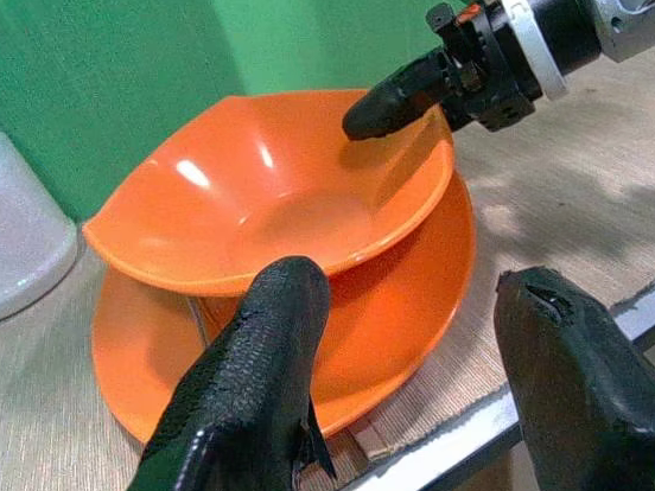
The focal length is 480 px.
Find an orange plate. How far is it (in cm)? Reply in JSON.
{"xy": [262, 182], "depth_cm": 33.1}
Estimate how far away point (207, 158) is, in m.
0.32
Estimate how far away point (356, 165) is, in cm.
31.1
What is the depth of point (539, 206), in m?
0.29
